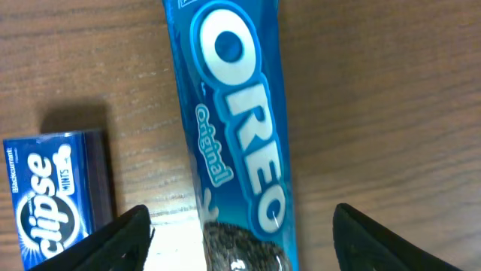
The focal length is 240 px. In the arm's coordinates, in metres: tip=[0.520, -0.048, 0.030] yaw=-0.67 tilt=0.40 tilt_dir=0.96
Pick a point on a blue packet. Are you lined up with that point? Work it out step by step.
Blue packet: pixel (222, 31)
Where the gripper would land: (237, 224)
Offset right in the image: about -0.006 m
Offset up in the image: about 0.074 m
Image right, in the arm's axes = (cos(yaw), sin(yaw)) = (cos(-0.67), sin(-0.67)) = (0.784, -0.621)
Image up, in the arm's axes = (-sin(yaw), cos(yaw)) = (0.621, 0.784)
Move = offset right * image right + offset up * image up = -0.006 * (0.784, -0.621) + 0.074 * (0.621, 0.784) = (0.041, 0.062) m
Goal = tip + move = (0.520, -0.048) + (0.041, 0.062) = (0.561, 0.014) m
Length of the move = sqrt(0.041^2 + 0.062^2) = 0.074 m
Lined up (within 0.02 m)? 0.074 >= 0.02, so no
